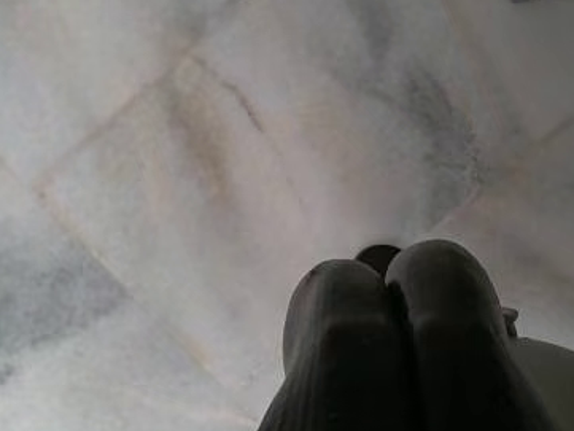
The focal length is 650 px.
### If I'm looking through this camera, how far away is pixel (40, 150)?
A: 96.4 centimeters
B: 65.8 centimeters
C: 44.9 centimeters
B

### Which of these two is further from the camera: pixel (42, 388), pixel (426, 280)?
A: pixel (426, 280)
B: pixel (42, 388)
B

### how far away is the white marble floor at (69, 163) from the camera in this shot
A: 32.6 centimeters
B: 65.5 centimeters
B

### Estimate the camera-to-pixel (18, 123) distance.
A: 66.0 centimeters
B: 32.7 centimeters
A

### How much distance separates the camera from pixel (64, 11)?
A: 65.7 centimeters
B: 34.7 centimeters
A

